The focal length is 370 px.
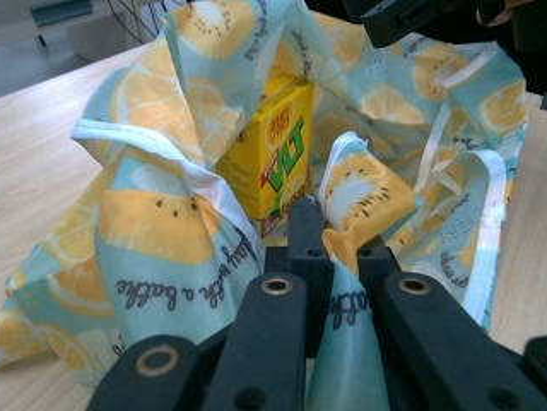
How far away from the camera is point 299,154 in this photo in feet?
0.909

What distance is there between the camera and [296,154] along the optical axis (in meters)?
0.273

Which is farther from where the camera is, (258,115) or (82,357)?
(258,115)

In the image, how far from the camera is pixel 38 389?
211 mm

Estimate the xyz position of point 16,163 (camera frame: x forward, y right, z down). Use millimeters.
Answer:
(356, -242, -40)

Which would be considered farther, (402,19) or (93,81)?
(93,81)

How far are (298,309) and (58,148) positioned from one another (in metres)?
0.385

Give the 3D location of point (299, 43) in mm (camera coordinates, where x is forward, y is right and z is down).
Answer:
(235, 17, -103)

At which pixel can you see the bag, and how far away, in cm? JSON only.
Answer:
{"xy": [349, 283], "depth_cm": 8.0}

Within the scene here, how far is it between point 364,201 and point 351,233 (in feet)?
0.035

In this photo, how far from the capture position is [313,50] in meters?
0.239

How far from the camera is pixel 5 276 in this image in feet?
0.871

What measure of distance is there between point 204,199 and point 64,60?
2.097m

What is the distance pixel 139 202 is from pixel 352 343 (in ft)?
0.222

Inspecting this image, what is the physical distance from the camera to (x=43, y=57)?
184.5cm

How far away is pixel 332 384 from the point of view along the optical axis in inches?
2.61

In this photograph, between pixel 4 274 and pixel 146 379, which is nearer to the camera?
pixel 146 379

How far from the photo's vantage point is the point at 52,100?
440 millimetres
